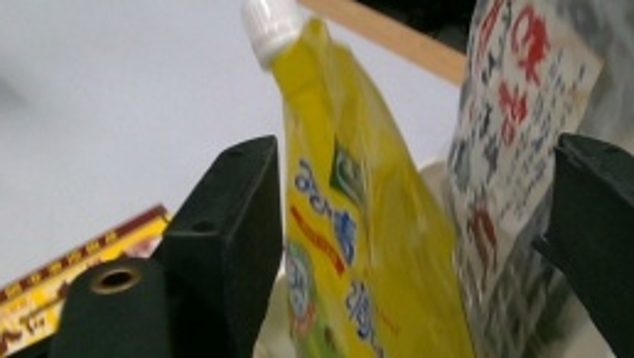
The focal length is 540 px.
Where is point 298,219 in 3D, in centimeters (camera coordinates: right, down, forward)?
(-0.6, 1.5, 21.1)

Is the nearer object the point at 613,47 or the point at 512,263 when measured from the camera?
the point at 613,47

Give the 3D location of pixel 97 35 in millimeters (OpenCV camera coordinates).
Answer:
(-216, -143, 541)

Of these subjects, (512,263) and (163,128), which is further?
(163,128)

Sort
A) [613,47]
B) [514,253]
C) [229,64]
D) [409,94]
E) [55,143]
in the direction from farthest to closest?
[229,64]
[409,94]
[55,143]
[514,253]
[613,47]

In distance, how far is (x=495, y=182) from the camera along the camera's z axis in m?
0.206

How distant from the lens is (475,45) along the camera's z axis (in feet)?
0.792

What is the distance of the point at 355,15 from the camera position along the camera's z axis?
23.12 inches

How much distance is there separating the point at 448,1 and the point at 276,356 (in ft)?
5.406

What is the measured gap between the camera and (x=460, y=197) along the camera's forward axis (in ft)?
0.806

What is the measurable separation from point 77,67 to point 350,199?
0.422 meters

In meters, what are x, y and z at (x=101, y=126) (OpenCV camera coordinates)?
(-0.171, -0.043, 0.444)

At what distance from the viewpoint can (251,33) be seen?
18.0 cm

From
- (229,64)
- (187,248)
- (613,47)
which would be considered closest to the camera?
(187,248)

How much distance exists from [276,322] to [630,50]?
22.6 cm

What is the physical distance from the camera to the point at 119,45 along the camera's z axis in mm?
529

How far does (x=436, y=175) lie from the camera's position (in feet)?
1.063

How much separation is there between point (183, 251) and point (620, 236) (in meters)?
0.061

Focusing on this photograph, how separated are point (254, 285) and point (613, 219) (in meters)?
0.055

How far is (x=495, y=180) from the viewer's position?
8.12 inches

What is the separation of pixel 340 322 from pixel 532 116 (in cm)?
9.9

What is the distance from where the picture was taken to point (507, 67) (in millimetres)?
197
